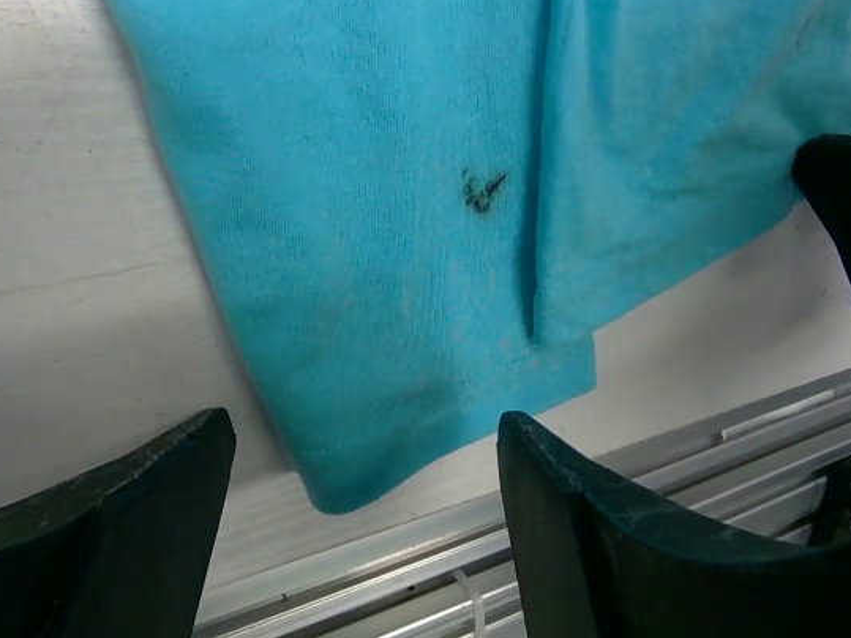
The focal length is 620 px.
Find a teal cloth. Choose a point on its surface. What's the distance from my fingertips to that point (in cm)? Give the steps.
Where the fingertips would meet: at (360, 423), depth ≈ 14.9 cm
Teal cloth: at (343, 114), depth ≈ 12.8 cm
Ahead = object depth - fingertip depth = 12.8 - 14.9 = -2.1 cm
Right of the fingertips ≈ -0.3 cm
Down from the fingertips ≈ -6.6 cm
Distance = √(ahead² + right² + down²) = √((-2.1)² + (-0.3)² + (-6.6)²) = 6.9 cm
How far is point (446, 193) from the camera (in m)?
0.146
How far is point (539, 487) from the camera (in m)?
0.108
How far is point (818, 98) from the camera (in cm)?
17.6
